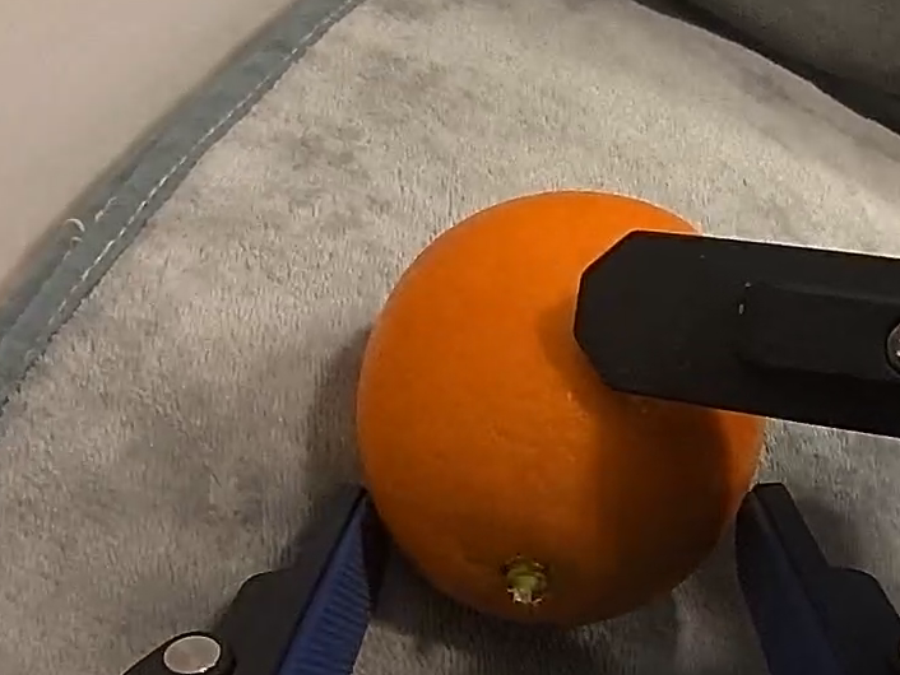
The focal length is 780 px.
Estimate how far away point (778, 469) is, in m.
0.17
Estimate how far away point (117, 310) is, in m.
0.12
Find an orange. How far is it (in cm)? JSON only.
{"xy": [546, 496], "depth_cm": 9.5}
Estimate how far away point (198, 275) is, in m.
0.14
